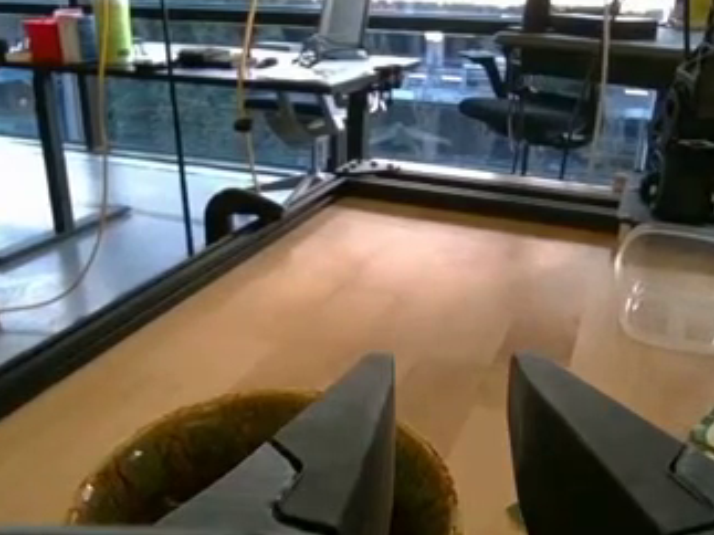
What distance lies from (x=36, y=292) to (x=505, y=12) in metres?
1.759

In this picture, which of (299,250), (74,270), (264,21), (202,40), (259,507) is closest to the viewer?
(259,507)

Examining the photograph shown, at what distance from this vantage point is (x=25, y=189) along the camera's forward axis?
10.240 feet

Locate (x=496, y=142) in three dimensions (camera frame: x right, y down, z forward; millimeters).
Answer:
(490, -440, 2512)

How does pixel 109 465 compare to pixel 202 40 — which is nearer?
pixel 109 465

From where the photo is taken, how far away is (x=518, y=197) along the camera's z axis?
72.7 centimetres

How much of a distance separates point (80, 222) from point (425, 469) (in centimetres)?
274.6

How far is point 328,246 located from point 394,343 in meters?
0.176

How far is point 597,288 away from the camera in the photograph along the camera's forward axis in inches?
22.50

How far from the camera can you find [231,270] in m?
0.590

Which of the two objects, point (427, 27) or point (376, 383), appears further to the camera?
point (427, 27)

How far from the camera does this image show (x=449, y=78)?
2.509 m

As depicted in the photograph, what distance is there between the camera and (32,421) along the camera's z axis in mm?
397

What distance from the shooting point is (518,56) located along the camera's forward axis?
3.477ft

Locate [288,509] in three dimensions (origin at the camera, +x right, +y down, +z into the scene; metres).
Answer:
(-0.006, 0.021, 0.061)

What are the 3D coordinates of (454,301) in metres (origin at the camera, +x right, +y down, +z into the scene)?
(0.074, 0.026, 0.545)

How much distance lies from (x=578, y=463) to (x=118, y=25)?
2041mm

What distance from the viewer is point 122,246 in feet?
8.328

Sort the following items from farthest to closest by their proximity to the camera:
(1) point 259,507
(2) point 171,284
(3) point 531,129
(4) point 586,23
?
(3) point 531,129, (4) point 586,23, (2) point 171,284, (1) point 259,507

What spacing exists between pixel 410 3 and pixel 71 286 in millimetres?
1479

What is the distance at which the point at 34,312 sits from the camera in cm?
213.5

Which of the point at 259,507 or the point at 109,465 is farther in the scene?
the point at 109,465

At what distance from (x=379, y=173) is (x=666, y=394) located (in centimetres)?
44.2
